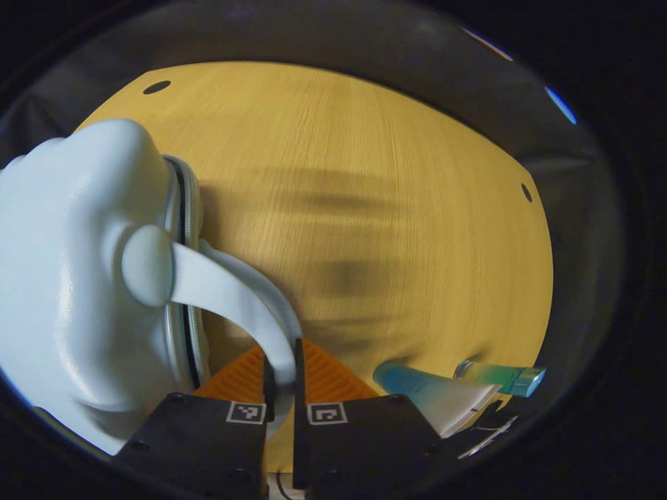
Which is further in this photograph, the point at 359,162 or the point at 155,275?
the point at 359,162

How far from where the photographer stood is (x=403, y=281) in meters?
0.247

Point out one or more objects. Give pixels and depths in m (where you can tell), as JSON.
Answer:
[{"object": "blue-and-white tube", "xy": [435, 392]}, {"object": "pale blue hard-shell suitcase", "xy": [53, 278]}, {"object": "wooden table", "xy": [372, 173], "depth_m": 0.271}, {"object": "teal bottle", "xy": [504, 377]}]

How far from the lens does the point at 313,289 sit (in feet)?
0.695

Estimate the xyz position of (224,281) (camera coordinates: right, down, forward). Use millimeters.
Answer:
(-42, 14, 79)

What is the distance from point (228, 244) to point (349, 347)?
0.557 feet

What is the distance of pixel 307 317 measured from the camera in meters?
0.204

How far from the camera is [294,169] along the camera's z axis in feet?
0.791

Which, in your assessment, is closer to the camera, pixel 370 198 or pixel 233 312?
pixel 233 312

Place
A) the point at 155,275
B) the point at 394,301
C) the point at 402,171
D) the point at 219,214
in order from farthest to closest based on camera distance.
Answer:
the point at 402,171, the point at 394,301, the point at 219,214, the point at 155,275

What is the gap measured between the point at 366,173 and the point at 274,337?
244mm

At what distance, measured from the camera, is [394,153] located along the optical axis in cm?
29.2

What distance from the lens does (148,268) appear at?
2.27 inches

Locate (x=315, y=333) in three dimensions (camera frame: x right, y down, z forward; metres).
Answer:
(-0.015, 0.093, 0.203)

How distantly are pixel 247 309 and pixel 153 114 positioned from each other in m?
0.387

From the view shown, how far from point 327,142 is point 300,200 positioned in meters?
0.111

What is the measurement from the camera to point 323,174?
9.86 inches

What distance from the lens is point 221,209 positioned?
0.200m
